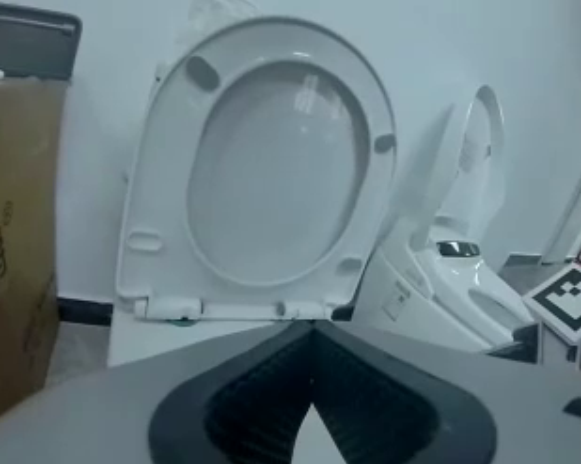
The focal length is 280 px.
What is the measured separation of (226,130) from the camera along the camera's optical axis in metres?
0.312

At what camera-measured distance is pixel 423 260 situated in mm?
725

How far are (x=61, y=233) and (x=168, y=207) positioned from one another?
0.481 meters

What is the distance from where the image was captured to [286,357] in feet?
0.308

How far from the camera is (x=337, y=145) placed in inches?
14.70

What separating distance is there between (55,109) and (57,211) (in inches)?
9.55

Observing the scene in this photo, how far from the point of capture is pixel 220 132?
31.0 cm

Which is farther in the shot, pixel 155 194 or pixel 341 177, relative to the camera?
pixel 341 177

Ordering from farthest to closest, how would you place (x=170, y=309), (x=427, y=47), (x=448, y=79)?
(x=448, y=79) > (x=427, y=47) > (x=170, y=309)

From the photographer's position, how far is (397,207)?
88.5 centimetres

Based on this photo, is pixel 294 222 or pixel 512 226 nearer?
pixel 294 222

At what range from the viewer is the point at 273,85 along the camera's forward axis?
1.013 ft

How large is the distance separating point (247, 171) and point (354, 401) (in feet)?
0.975

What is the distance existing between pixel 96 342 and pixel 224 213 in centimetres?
63.5

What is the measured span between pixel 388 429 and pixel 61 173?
69.8cm

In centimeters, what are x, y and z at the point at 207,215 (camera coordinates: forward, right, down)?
(34.4, -10.1, -1.9)

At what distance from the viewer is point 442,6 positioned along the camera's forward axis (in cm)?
58.4

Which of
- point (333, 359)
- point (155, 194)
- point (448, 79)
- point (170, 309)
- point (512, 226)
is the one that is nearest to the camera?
point (333, 359)

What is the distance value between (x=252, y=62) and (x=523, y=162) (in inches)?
57.51

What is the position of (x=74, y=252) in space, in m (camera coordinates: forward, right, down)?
(0.609, -0.520, 0.067)

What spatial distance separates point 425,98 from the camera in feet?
2.371

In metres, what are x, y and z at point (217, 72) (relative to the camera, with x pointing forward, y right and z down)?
(0.266, -0.080, -0.167)

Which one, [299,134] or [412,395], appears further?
[299,134]
